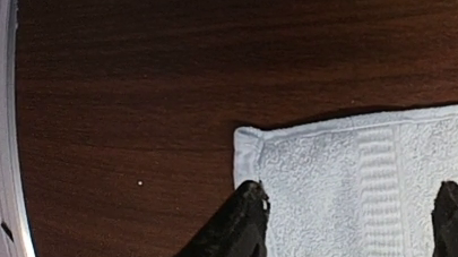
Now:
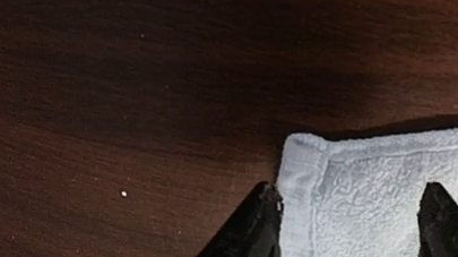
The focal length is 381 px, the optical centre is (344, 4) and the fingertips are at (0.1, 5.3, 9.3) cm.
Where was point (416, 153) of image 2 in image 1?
[322, 134]
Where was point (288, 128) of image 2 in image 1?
[236, 124]
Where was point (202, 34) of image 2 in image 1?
[180, 71]
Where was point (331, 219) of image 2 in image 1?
[271, 185]
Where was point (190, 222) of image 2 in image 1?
[184, 199]
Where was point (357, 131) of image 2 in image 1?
[283, 123]
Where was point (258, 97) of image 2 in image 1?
[217, 107]
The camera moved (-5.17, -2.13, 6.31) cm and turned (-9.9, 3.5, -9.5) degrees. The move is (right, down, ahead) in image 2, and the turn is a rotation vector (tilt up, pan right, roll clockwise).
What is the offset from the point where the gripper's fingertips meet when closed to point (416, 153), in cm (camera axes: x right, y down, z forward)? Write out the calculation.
Match in image 1: (322, 134)
Lens distortion: large, but it mostly cancels out here
Without the rotation = (322, 134) rotated by (9.9, -3.5, 9.5) degrees = (285, 58)
Parallax in x = 285 - 416 = -131 px
Pixels from centre = 285 - 344 = -59 px
Depth = (focal length · move right - pixels from centre · move ahead) / parallax = (381 · (-5.17) - (-59) · 6.31) / (-131) = (-1969.77 - (-372.29)) / (-131) = -1597.48 / (-131) = 12.2 cm
Right of the camera ≈ 2.5 cm
Down from the camera ≈ 5.1 cm
Offset = (right, down, depth) - fingertips = (2.5, 5.1, 12.2) - (0.1, 5.3, 9.3) = (2.4, -0.2, 2.9) cm
Between the fingers? no
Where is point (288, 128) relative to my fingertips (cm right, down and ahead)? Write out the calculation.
Match in image 1: (236, 124)
Lens distortion: large, but it mostly cancels out here
Without the rotation = (236, 124) rotated by (9.9, -3.5, 9.5) degrees = (202, 36)
Parallax in y = 36 - 128 = -92 px
Pixels from centre = 36 - 4 = 32 px
Depth = (focal length · move down - pixels from centre · move ahead) / parallax = (381 · (-2.13) - 32 · 6.31) / (-92) = (-811.53 - 201.92) / (-92) = -1013.45 / (-92) = 11.0 cm
Right of the camera = (x - centre x) · depth / focal length = (288 - 344) · 11.0 / 381 = -1.6 cm
Down from the camera = (y - centre y) · depth / focal length = (128 - 4) · 11.0 / 381 = 3.6 cm
Offset = (right, down, depth) - fingertips = (-1.6, 3.6, 11.0) - (0.1, 5.3, 9.3) = (-1.7, -1.7, 1.7) cm
Between the fingers? no
